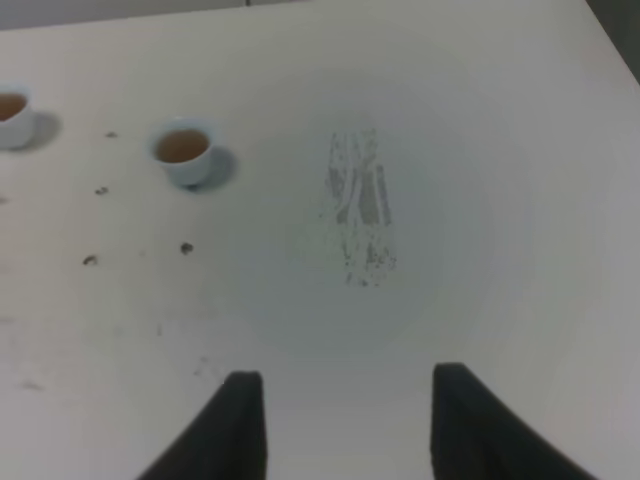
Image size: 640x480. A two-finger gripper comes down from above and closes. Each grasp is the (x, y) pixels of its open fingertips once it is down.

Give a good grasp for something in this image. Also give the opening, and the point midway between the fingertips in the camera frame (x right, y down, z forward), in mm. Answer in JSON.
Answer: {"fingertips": [[142, 177], [232, 153]], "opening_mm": 77, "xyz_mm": [-114, -64, 516]}

